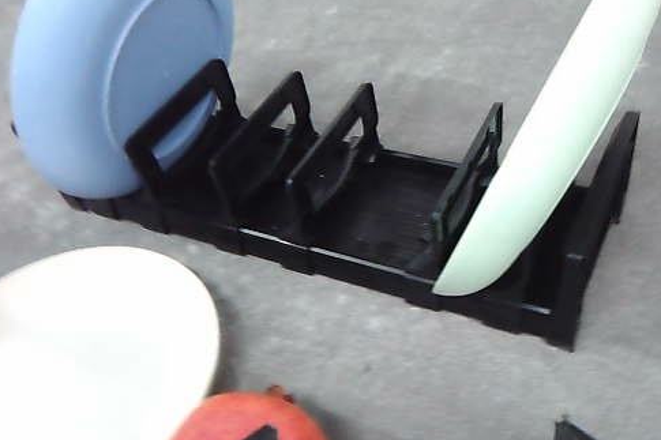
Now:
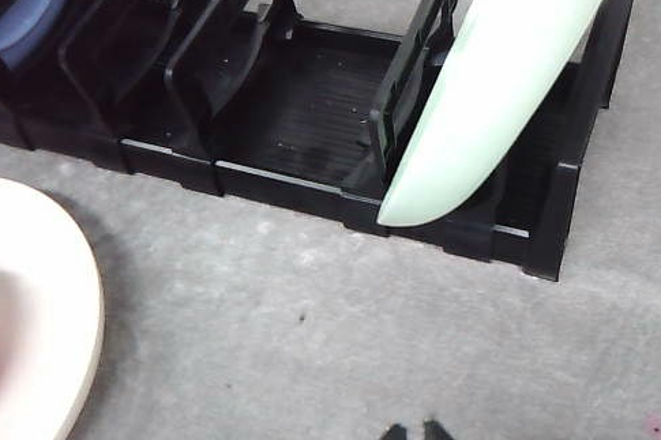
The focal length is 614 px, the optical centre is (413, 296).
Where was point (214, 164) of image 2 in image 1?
[309, 249]
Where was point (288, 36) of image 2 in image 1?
[371, 160]
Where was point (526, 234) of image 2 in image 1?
[547, 312]
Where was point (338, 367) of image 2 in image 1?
[394, 407]
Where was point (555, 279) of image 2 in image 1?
[570, 350]
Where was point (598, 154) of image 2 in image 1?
[610, 257]
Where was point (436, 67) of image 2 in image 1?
[483, 186]
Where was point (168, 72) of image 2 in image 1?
[289, 181]
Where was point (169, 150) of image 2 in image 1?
[276, 238]
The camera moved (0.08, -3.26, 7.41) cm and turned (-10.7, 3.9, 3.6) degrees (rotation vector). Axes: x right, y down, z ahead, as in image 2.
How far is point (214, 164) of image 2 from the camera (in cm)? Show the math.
Match in image 1: (309, 249)
Lens distortion: small
With the camera's turn undone = (309, 249) rotated by (10.7, -3.9, -3.6) degrees = (255, 137)
Parallax in x = 255 − 214 = 41 px
Pixels from centre = 255 − 413 = -158 px
Depth = (focal length × move right − pixels from centre × move ahead) / parallax = (614 × 0.08 − (-158) × 7.41) / 41 = (49.12 − (-1170.78)) / 41 = 1219.9 / 41 = 29.8 cm
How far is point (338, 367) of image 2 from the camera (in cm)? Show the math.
Match in image 1: (394, 407)
Lens distortion: small
With the camera's turn undone = (394, 407) rotated by (10.7, -3.9, -3.6) degrees = (356, 294)
Parallax in y = 294 − 367 = -73 px
Pixels from centre = 294 − 296 = -2 px
Depth = (focal length × move down − pixels from centre × move ahead) / parallax = (614 × (-3.26) − (-2) × 7.41) / (-73) = (-2001.64 − (-14.82)) / (-73) = -1986.82 / (-73) = 27.2 cm
